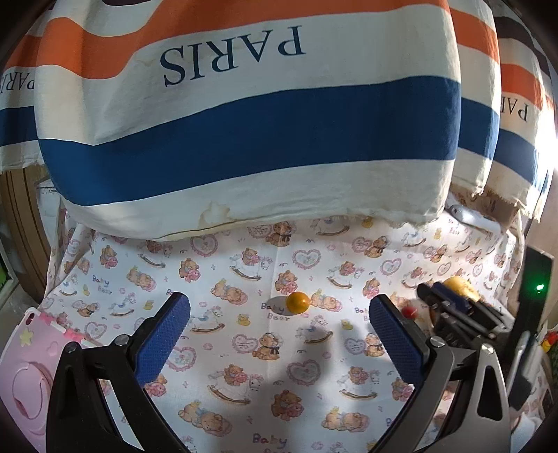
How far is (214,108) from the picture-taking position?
148 millimetres

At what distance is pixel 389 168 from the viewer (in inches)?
5.47

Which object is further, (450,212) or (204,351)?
(450,212)

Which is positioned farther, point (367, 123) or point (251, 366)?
point (251, 366)

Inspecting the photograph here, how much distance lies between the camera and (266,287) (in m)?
0.282

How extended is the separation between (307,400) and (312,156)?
223 millimetres

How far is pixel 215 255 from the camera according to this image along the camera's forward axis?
10.49 inches

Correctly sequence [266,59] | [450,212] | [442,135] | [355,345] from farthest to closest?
[450,212], [355,345], [266,59], [442,135]

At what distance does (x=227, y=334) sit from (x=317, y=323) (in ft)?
0.369

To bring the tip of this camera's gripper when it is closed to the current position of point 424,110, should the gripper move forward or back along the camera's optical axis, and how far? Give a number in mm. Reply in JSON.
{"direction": "back", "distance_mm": 24}

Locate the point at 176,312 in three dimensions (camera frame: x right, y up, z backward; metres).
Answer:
(-0.051, -0.040, -0.094)

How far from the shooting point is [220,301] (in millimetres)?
263

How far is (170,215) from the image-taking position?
0.171 meters

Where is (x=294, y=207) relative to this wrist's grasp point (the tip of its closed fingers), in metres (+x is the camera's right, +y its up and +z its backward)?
(0.014, 0.055, -0.047)

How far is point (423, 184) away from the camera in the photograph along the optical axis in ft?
0.411

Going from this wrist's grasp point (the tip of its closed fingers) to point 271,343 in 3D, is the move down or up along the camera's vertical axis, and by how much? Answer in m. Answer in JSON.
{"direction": "down", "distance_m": 0.090}

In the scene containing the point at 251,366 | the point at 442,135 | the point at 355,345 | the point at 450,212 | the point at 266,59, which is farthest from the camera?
the point at 450,212

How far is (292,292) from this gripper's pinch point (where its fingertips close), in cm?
16.2

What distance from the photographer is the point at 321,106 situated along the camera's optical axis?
143mm

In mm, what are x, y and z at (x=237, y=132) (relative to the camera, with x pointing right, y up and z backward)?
(-32, 79, -155)

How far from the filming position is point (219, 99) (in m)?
0.145

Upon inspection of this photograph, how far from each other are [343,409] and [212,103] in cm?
30.4

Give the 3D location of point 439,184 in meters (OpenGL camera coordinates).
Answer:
(0.119, 0.036, -0.122)

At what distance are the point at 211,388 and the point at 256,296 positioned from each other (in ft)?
0.455

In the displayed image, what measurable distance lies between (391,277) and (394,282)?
13 mm

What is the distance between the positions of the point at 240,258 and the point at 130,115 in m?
0.209

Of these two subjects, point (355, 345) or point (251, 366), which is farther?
point (355, 345)
